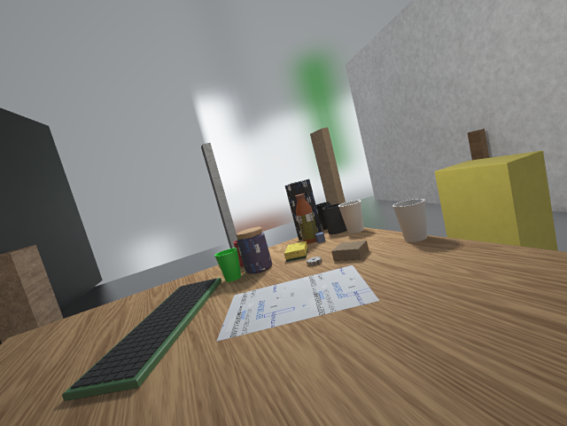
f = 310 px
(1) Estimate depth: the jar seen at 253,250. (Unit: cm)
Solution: 87.7 cm
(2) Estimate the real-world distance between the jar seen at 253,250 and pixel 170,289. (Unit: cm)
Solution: 30.2 cm
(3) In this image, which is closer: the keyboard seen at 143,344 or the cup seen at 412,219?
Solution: the keyboard
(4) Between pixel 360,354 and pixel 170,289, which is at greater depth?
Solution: pixel 170,289
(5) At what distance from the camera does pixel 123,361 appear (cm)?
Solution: 53.3 cm
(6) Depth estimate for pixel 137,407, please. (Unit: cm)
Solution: 42.7 cm
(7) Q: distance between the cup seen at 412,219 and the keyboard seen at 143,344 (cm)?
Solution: 66.1 cm
